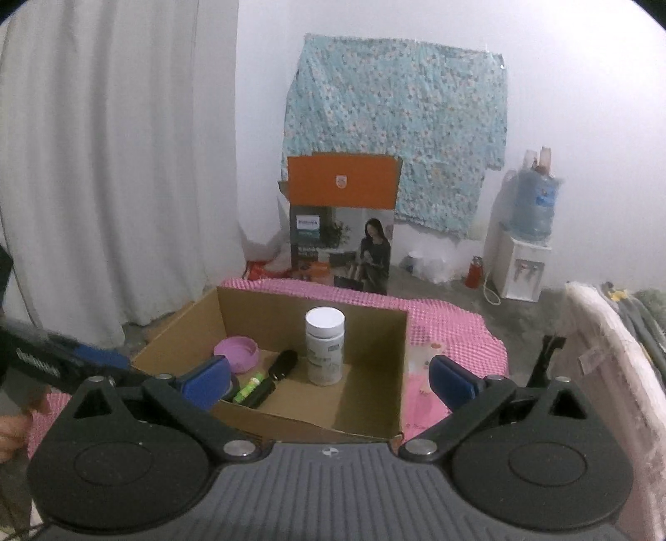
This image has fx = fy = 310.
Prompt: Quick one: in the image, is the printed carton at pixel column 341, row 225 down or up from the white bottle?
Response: Up.

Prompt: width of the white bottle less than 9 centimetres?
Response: Yes.

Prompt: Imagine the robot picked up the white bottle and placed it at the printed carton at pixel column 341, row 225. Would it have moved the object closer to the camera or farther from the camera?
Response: Farther.

